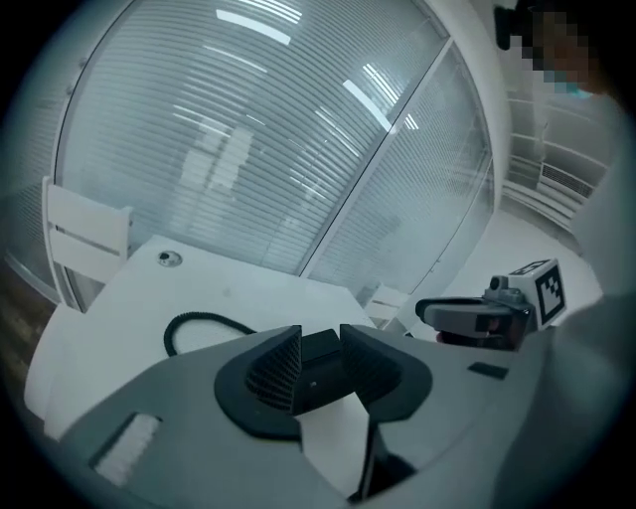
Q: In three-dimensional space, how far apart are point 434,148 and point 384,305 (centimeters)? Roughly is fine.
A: approx. 99 cm
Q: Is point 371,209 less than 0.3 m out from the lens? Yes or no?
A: no
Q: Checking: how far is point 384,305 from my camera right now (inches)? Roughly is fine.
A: approx. 38 in
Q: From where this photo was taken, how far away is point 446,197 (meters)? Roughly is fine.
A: approx. 0.75 m
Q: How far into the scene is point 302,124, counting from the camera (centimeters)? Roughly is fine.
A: approx. 36 cm
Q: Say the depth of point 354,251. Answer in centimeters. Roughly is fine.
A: approx. 68 cm
